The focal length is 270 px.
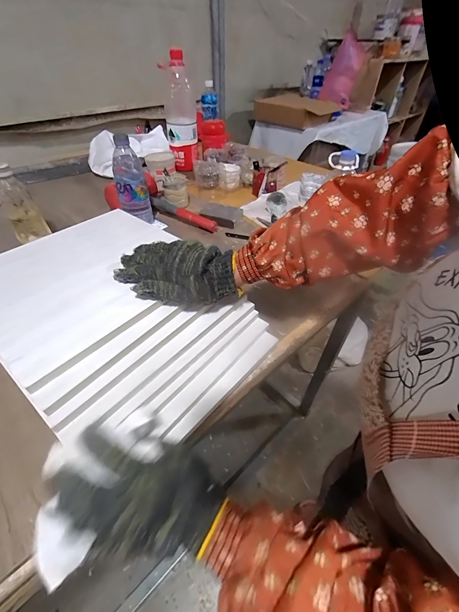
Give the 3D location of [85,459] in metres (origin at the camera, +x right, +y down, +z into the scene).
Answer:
(-0.129, 0.138, 0.242)

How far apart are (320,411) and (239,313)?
0.963 metres

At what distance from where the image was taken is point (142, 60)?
1.191 m

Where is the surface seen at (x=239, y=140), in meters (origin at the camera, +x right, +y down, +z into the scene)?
(0.061, -1.023, 1.661)

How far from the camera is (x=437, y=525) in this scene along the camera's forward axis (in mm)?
149

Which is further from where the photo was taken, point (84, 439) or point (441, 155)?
point (84, 439)

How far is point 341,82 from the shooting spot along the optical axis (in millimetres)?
1359

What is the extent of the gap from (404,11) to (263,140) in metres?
1.261

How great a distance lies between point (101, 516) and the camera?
0.716 ft

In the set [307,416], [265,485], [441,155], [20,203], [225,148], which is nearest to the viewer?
[441,155]

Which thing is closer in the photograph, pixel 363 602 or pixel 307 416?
pixel 363 602

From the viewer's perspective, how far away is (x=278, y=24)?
142.8cm

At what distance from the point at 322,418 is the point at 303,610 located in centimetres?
105.0

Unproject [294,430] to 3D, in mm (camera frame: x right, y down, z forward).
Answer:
(268, 517, 1119)

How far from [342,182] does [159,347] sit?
286 millimetres

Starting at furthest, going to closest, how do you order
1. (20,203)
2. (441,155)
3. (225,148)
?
1. (225,148)
2. (20,203)
3. (441,155)

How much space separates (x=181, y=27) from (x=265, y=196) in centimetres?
109.8

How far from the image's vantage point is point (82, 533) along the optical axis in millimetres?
215

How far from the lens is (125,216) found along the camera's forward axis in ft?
1.670

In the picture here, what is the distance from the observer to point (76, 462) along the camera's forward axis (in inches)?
9.48

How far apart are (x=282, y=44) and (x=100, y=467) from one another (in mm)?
2103

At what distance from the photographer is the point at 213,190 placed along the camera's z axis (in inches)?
32.13

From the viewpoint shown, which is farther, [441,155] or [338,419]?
[338,419]
